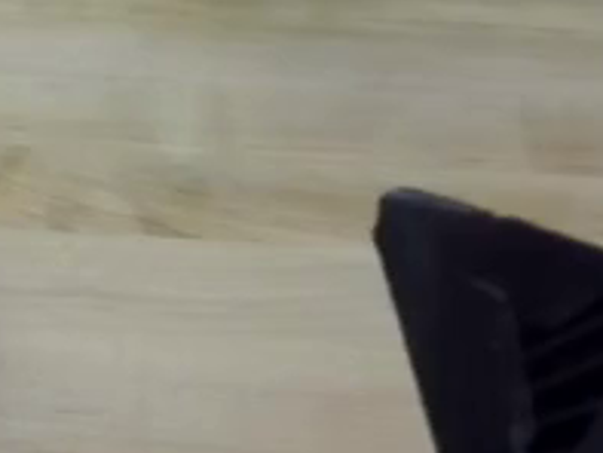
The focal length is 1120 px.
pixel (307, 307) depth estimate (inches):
15
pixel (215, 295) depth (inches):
15
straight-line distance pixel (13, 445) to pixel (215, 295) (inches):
3
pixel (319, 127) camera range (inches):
18
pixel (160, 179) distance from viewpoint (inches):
17
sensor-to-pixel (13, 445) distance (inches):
13
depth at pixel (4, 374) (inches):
14
